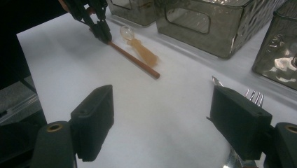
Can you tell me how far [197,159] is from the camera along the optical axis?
0.470ft

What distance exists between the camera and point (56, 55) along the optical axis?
31.5 centimetres

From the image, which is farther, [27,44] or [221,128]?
[27,44]

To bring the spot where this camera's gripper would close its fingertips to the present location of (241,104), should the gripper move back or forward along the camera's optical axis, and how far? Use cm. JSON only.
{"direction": "back", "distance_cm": 3.9}

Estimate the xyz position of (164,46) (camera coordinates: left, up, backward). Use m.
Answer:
(-0.029, 0.066, -0.269)

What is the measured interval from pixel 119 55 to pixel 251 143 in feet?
0.80

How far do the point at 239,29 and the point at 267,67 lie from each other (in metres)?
0.06

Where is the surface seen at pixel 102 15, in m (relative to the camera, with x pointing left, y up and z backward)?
(0.089, 0.131, -0.292)

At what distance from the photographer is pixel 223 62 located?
0.22 metres

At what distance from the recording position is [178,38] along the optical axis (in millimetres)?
266

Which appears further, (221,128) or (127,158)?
(127,158)

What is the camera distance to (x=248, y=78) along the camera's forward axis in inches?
7.61

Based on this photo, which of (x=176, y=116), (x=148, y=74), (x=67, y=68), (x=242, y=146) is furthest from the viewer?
(x=67, y=68)

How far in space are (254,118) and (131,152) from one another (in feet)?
0.41

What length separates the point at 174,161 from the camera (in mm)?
146

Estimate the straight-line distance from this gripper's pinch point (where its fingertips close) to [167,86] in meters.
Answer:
0.10

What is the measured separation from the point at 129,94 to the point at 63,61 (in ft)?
0.57

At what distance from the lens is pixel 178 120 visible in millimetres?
173

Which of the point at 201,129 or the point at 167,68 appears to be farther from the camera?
the point at 167,68

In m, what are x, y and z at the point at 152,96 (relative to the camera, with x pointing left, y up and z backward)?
(-0.005, -0.017, -0.201)

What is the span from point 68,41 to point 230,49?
33.1cm

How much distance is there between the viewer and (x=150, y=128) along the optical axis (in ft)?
0.57

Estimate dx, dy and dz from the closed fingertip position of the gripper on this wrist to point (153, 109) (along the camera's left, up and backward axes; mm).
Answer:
(3, -25, -76)

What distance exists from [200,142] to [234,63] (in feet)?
0.42

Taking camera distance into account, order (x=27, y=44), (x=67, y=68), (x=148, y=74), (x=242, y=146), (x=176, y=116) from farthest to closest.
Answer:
1. (x=27, y=44)
2. (x=67, y=68)
3. (x=148, y=74)
4. (x=176, y=116)
5. (x=242, y=146)

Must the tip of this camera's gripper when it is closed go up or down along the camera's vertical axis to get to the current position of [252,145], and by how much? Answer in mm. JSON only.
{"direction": "down", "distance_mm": 21}

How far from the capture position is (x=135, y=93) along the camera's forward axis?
21.1 centimetres
